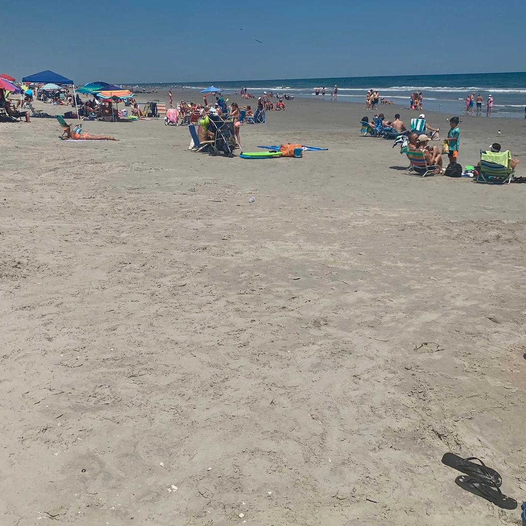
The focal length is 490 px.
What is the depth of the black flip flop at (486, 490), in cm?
267.6
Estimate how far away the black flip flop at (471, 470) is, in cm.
283.8
